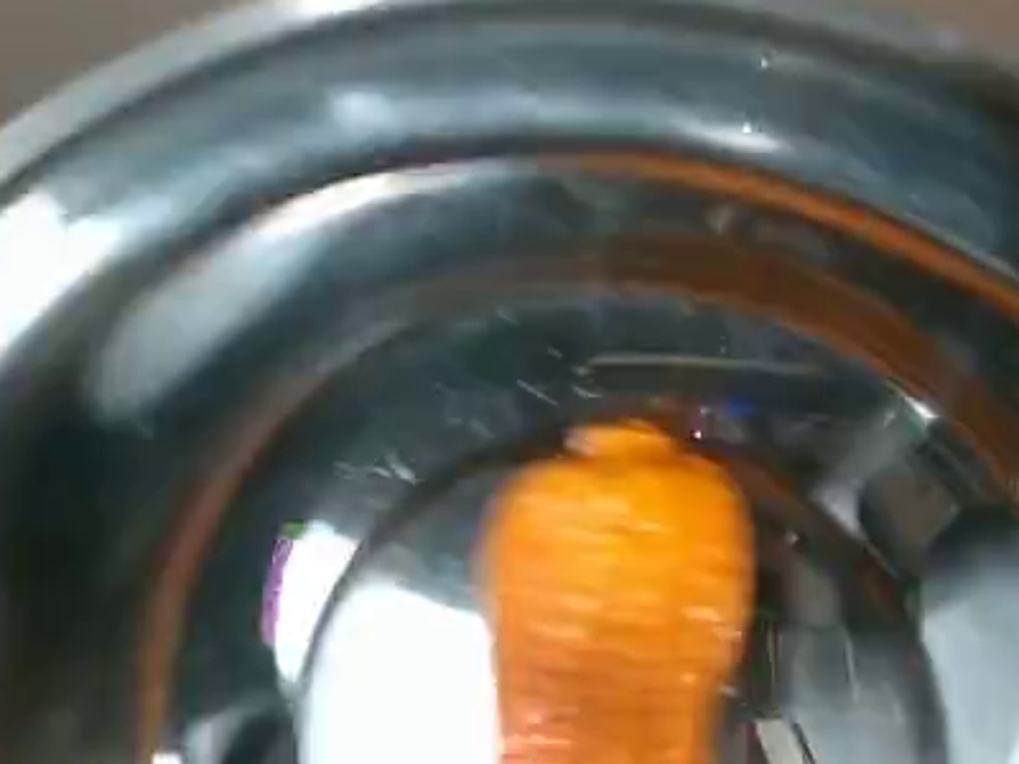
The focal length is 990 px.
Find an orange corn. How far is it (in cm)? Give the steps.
Pixel: (617, 655)
Edge pixels: (496, 712), (720, 718)
Size in pixels = √((720 − 496)² + (718 − 712)²) = 224 px
True size ≈ 3.8 cm
Depth = focal length × true size ÷ size in pixels = 990 × 3.8 ÷ 224 = 16.8 cm
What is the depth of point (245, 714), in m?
0.198
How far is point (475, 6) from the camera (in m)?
0.143
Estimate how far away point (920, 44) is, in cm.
15.3
